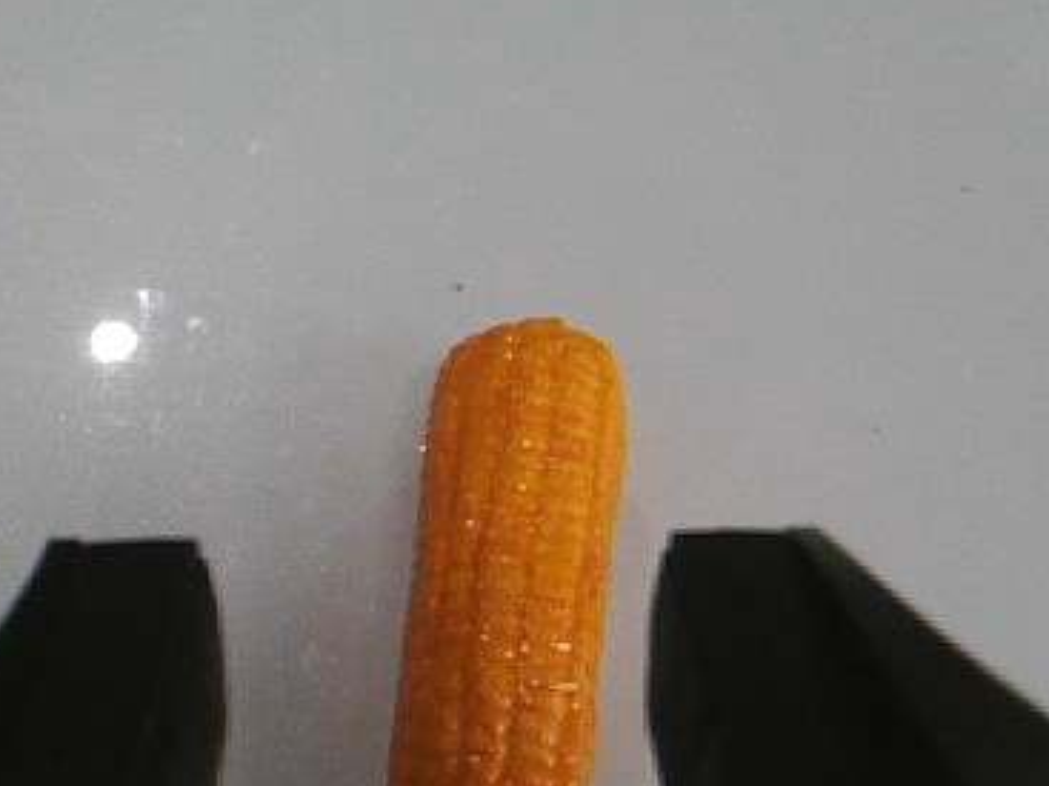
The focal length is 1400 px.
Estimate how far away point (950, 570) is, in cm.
32.7
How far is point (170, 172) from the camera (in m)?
0.39
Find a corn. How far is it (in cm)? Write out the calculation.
Position in the image: (530, 418)
Edge pixels: (403, 638), (599, 660)
Size in pixels = √((599 − 403)² + (660 − 638)²) = 197 px
Real size ≈ 3.8 cm
Distance = focal length × real size ÷ size in pixels = 1400 × 3.8 ÷ 197 = 27.0 cm
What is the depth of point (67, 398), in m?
0.34
